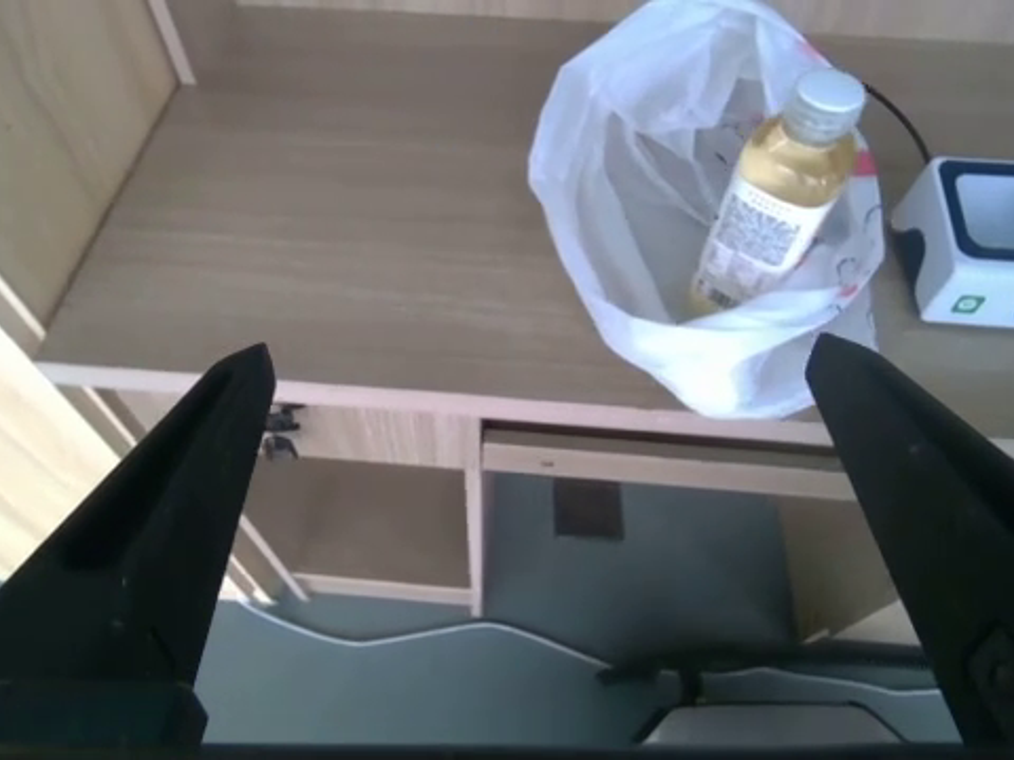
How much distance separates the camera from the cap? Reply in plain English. Approximately 374 mm.
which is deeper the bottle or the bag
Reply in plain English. Looks like the bag.
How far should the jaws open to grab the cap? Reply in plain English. Approximately 35 mm.
